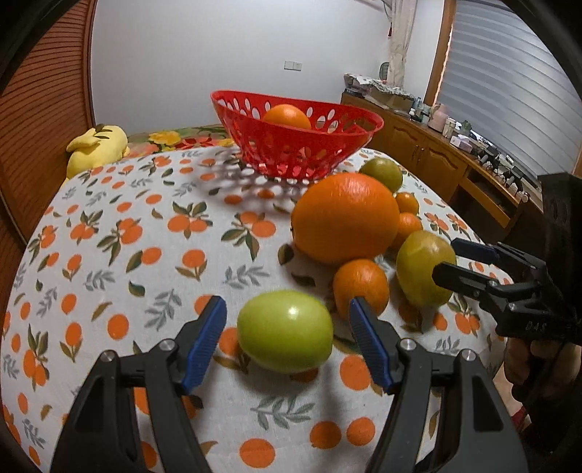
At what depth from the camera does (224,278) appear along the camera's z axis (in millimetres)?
176

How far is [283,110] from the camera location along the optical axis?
0.309 metres

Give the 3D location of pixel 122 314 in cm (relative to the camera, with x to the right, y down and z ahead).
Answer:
(-13.1, 5.6, 13.2)

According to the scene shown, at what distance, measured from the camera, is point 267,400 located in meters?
0.114

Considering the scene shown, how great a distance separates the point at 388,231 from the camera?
0.163m

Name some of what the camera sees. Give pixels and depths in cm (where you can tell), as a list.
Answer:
- yellow plush toy [95, 150]
- orange-print tablecloth [120, 262]: 16.4 cm

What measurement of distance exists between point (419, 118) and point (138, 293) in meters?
2.108

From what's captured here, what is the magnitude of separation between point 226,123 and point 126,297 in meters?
0.217

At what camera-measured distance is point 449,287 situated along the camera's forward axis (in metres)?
0.130

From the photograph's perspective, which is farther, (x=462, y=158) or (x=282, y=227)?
(x=462, y=158)

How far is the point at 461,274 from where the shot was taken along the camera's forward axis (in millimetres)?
122

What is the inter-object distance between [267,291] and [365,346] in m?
0.099

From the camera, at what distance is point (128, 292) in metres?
0.147

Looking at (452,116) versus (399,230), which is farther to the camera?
(452,116)

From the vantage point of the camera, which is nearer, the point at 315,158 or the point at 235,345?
the point at 235,345

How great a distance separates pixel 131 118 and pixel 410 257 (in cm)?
231.8

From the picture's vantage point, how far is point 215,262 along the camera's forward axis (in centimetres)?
18.5

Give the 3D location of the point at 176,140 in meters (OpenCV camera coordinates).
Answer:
(-0.625, -0.559, 1.032)
